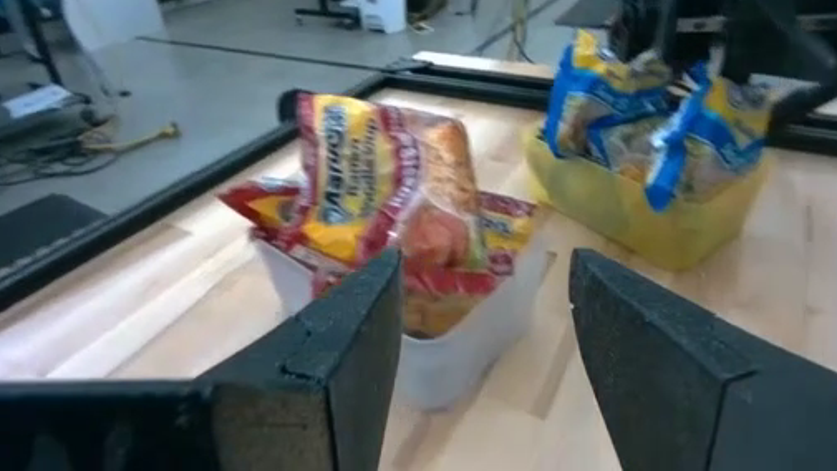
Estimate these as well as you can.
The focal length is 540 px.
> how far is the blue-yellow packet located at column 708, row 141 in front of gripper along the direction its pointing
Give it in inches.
10.9 inches
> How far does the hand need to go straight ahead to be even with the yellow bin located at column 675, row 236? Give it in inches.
10.6 inches
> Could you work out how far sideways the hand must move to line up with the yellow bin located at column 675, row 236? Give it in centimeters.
16.7 centimeters to the right
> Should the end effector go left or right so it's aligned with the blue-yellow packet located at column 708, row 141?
right
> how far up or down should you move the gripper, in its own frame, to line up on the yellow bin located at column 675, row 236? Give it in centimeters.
12.4 centimeters down
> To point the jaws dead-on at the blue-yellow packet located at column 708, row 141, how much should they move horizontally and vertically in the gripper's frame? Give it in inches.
7.3 inches to the right / 2.1 inches down
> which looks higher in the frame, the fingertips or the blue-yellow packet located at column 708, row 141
the blue-yellow packet located at column 708, row 141
